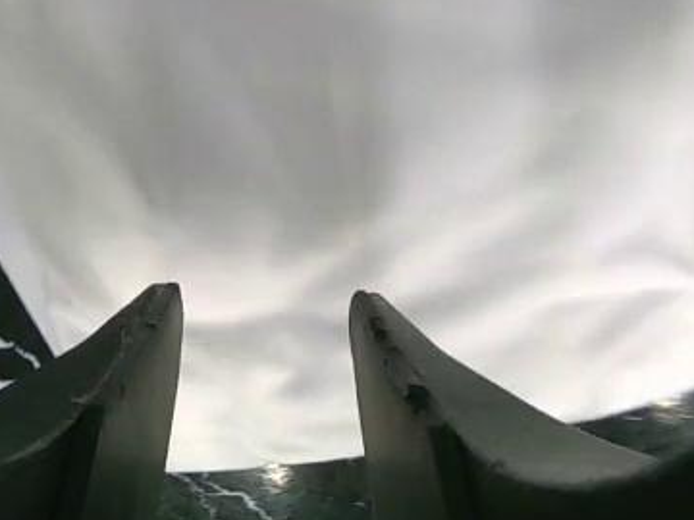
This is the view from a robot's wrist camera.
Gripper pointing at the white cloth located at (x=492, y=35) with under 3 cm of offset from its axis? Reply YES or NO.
NO

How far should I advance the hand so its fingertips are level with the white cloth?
2.6 cm

